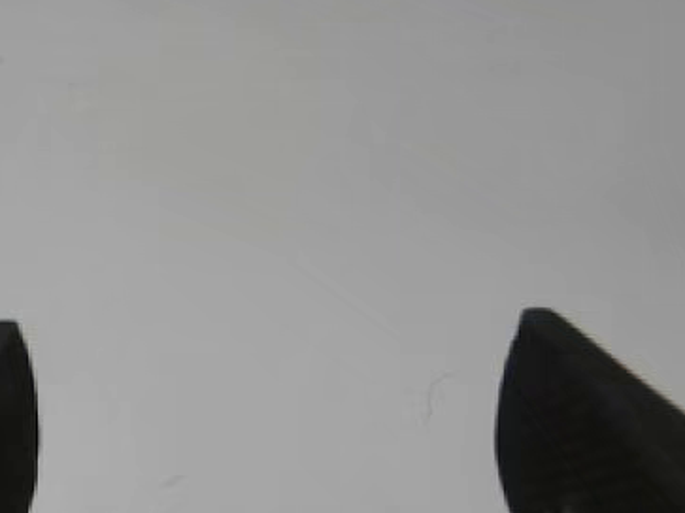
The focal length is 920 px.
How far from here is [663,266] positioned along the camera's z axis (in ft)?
1.304

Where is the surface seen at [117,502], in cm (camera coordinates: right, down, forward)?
(-7.6, 8.3, 31.4)

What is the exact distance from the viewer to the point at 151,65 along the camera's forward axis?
43.0cm

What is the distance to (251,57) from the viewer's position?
441 millimetres

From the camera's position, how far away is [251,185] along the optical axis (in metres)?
0.396

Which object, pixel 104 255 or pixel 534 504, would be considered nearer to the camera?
pixel 534 504

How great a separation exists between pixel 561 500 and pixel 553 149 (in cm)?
33.8

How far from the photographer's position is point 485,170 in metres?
0.416

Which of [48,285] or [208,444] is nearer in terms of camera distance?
[208,444]

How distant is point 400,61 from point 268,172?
0.320 feet

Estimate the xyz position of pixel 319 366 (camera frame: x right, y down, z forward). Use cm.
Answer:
(-0.9, 4.1, 35.2)

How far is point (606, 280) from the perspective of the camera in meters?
0.390

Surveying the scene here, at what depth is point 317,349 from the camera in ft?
1.166

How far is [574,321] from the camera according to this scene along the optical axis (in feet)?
1.237

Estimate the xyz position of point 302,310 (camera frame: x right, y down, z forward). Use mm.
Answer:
(-16, 21, 365)

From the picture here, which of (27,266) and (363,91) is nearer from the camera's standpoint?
(27,266)

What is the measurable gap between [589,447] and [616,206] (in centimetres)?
33.0

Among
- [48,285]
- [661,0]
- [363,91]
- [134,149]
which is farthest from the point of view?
[661,0]

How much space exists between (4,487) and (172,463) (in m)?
0.224

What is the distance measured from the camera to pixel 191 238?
37.7cm

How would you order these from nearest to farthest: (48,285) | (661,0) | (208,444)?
(208,444)
(48,285)
(661,0)

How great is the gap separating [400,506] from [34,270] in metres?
0.165

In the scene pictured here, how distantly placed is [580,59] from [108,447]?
0.965ft
